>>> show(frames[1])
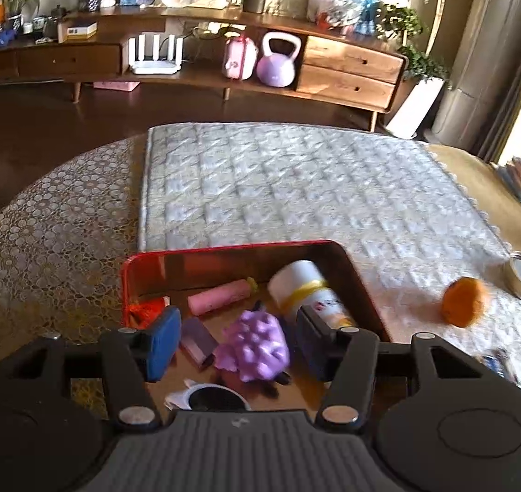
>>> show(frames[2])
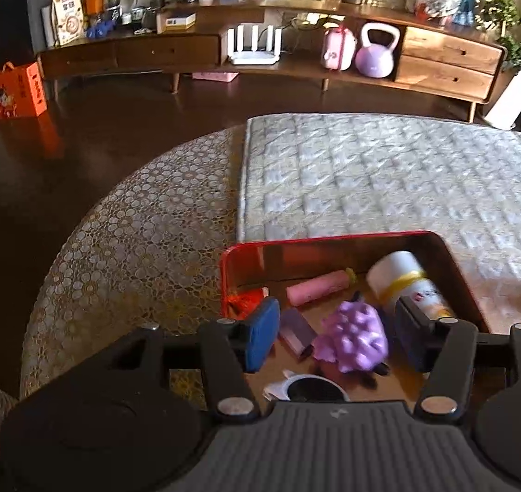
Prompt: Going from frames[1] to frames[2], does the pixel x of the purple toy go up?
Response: yes

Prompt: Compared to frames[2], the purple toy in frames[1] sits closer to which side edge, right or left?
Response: left

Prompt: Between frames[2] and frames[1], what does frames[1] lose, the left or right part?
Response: left

